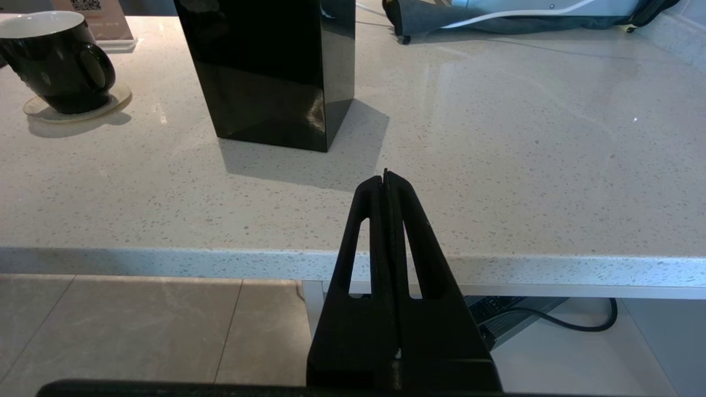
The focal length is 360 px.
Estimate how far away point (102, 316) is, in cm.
113.6
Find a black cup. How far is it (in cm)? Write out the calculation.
Pixel: (52, 54)
Edge pixels: (23, 80), (94, 38)
Span in pixels = √((94 - 23)² + (80 - 38)²) = 82 px
Physical span ≈ 9.0 cm
Depth = focal length × physical span / span in pixels = 360 × 9.0 / 82 = 39.5 cm
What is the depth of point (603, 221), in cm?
30.9
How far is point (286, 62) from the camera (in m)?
0.313
